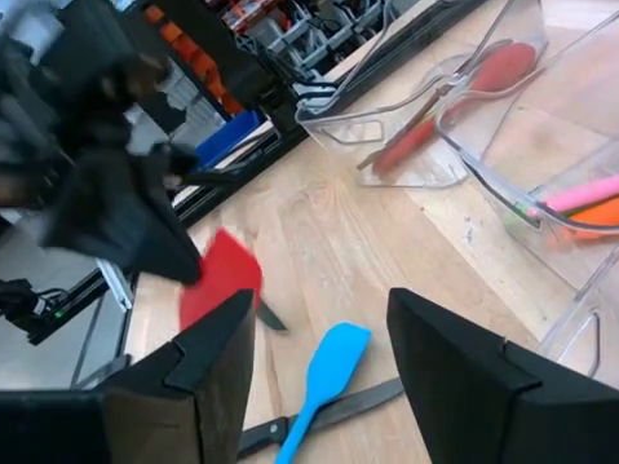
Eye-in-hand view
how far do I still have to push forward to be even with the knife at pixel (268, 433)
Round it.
15 cm.
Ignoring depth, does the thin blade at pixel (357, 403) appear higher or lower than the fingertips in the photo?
Lower.
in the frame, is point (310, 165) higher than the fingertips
Yes.
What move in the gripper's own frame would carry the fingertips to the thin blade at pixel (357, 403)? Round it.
Right 4 cm, down 16 cm and forward 14 cm.
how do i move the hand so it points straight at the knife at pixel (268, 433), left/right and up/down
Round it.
Left 2 cm and down 20 cm.
